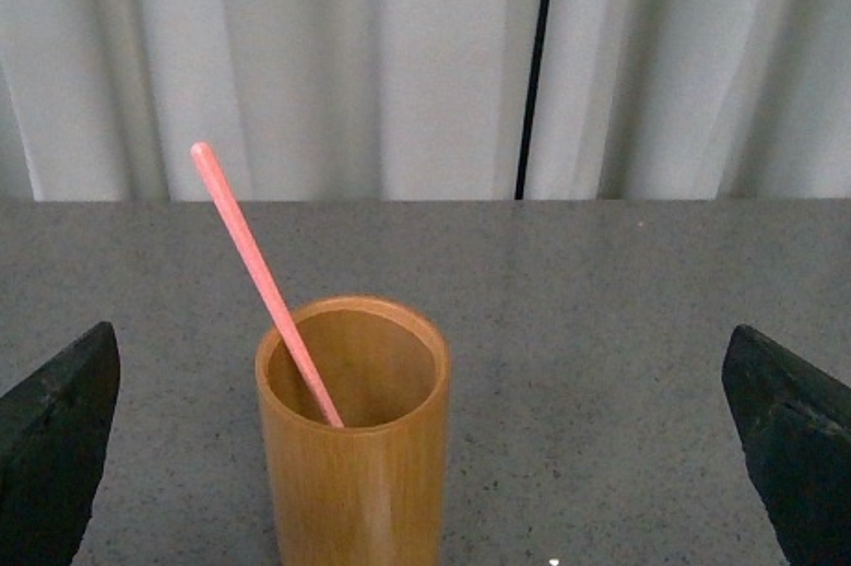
Tell me whether the jaws would still fall short of the cup once pushed 0.05 m along their axis. Reply YES or NO.
=> YES
The cup — how much sideways and how much up or down to line up, in meters?
=> 0.005 m left and 0.182 m down
